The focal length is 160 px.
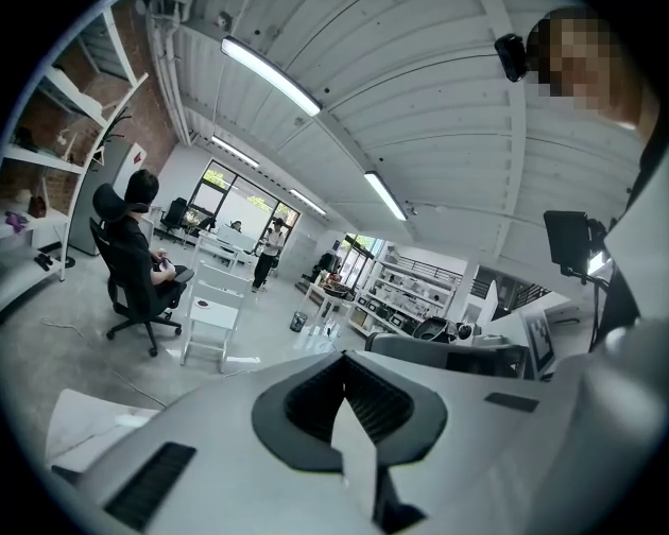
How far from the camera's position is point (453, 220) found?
2437mm

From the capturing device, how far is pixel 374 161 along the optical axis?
2.137 m

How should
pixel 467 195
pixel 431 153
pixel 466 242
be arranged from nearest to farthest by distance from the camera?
pixel 431 153, pixel 467 195, pixel 466 242

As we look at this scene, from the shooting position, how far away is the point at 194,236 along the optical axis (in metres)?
3.430

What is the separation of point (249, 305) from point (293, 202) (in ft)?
11.954

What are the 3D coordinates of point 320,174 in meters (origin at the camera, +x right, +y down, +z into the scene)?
(-0.303, -1.926, 3.087)

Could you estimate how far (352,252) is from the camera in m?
4.739

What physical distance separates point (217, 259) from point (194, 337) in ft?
10.605

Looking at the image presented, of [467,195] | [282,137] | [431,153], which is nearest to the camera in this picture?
[431,153]

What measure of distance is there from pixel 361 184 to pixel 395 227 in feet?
5.171

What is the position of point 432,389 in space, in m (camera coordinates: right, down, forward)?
(0.050, 0.062, 0.062)

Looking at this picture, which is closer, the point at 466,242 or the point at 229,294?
the point at 229,294

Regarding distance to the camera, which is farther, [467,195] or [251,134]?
[251,134]

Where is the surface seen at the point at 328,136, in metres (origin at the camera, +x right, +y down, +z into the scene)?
(-0.094, -1.884, 1.962)

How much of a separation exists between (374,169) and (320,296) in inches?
148.97

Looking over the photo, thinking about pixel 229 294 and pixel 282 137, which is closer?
pixel 229 294

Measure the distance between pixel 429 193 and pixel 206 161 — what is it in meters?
5.466

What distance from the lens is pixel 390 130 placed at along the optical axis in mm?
1508

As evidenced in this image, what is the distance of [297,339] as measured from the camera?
7.329 feet

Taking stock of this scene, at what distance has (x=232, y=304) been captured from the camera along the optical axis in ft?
3.234

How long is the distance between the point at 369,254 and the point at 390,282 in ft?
4.302

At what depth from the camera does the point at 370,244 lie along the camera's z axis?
461.9 cm

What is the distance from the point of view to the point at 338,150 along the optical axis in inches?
85.65
